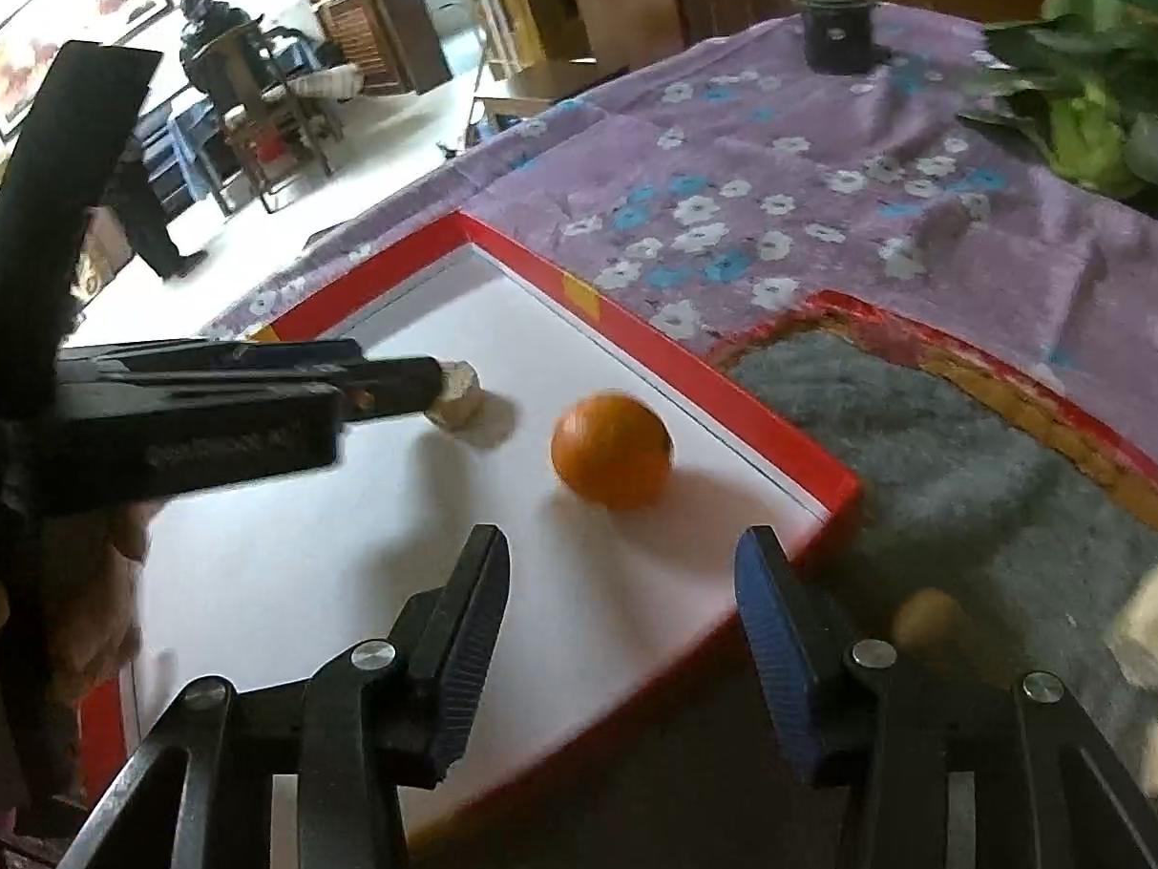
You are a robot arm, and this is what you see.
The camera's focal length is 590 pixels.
[request] Report the depth value at the orange @ (x=609, y=449).
[reply] 16.5cm.
[request] In this image, is the orange @ (x=609, y=449) narrower than 6cm?
[reply] Yes.
[request] How much distance separates the camera from the purple flowered cloth?
[reply] 31.2cm.
